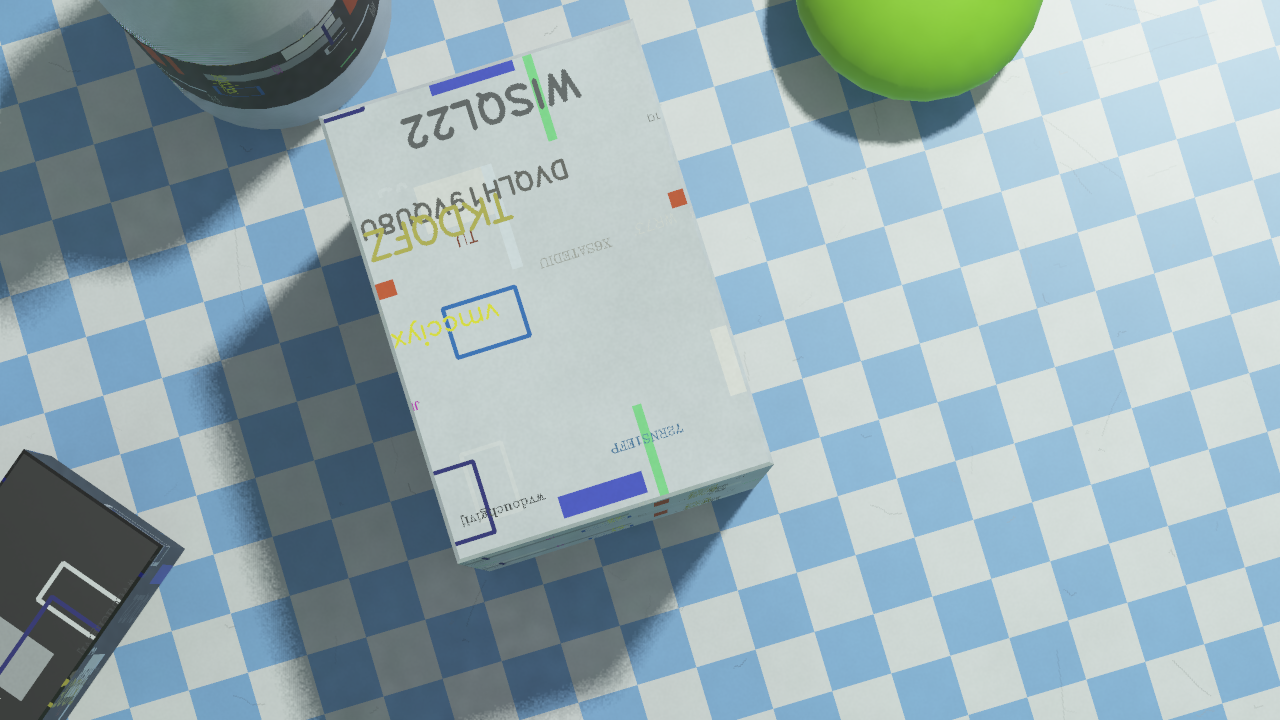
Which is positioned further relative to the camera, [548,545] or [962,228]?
[962,228]

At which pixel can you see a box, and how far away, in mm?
(548, 298), 809 mm

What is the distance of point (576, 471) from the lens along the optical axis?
0.807 metres

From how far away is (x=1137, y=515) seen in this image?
966 millimetres

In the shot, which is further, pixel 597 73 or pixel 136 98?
pixel 136 98

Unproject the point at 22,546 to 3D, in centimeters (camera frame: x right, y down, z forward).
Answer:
(-14.4, 4.4, 92.2)

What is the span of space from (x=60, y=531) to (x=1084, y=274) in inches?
10.09

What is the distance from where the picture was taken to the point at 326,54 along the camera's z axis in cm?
89.7

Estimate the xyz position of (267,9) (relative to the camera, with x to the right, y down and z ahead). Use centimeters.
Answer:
(-7.8, -7.3, 82.6)

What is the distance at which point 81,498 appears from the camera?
922 millimetres

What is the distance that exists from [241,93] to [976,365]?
0.195 m

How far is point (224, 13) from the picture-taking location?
82.1 centimetres

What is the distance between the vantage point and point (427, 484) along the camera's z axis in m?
0.967

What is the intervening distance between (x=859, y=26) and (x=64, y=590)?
0.747ft

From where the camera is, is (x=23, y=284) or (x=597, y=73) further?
(x=23, y=284)

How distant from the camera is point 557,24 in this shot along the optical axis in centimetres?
97.4

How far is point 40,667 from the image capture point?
3.017ft

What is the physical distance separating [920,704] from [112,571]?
0.653 feet
